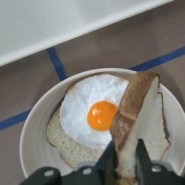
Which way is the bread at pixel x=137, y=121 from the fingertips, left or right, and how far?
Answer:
0.008 m right
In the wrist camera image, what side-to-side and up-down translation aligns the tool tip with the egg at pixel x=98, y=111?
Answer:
0.022 m left; 0.014 m up
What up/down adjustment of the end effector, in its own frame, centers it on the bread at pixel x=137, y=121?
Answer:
0.029 m up
